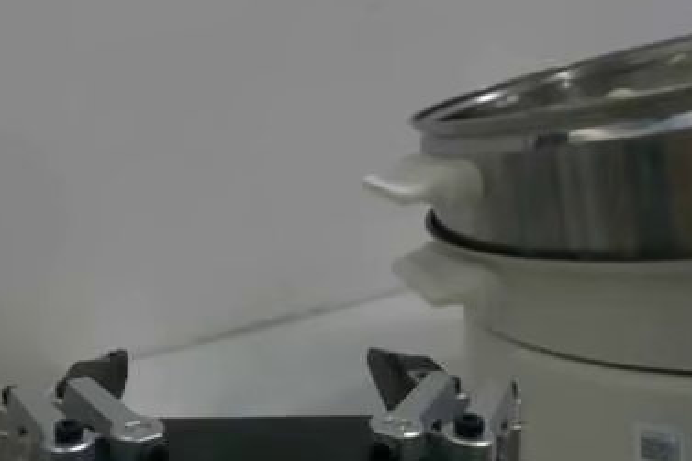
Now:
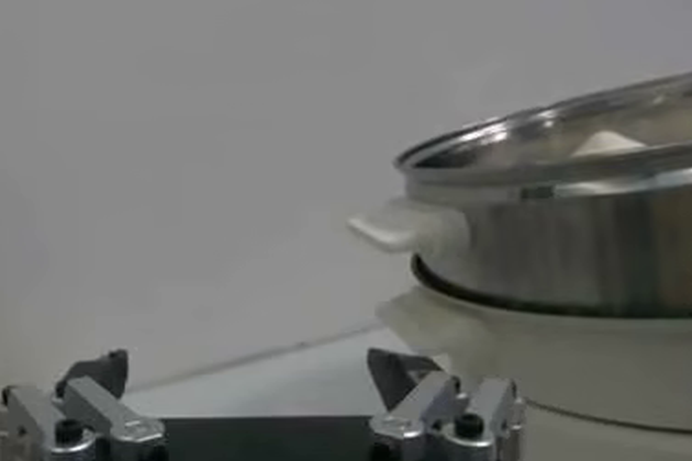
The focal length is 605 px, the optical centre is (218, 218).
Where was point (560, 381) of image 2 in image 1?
[571, 327]
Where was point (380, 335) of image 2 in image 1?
[398, 299]
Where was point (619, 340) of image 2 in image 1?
[630, 284]
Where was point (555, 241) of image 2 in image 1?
[567, 187]
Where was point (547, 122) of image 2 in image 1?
[565, 82]
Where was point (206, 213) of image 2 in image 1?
[222, 181]
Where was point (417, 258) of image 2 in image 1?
[432, 214]
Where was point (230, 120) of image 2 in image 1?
[245, 87]
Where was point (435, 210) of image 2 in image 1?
[449, 162]
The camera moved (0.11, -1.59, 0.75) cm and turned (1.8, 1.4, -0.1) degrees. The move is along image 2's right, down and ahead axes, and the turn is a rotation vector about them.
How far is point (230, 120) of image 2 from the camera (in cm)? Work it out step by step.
In image 1: (245, 87)
Lens distortion: small
Without the rotation = (245, 87) rotated by (-1.8, -1.4, 0.1) degrees = (230, 107)
Shift in y = 107 - 120 = -13 px
Pixels from centre = 107 - 218 = -111 px
Depth = (focal length × move down - pixels from centre × move ahead) / shift = (605 × (-1.59) - (-111) × 0.75) / (-13) = (-961.95 - (-83.25)) / (-13) = -878.7 / (-13) = 67.6 cm
